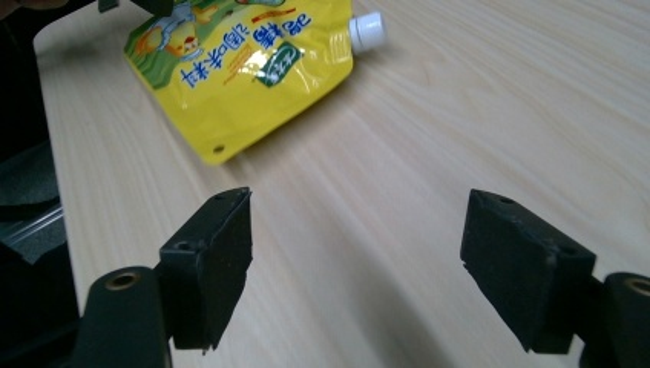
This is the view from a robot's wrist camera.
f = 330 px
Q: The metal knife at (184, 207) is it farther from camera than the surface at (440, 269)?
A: Not in this picture.
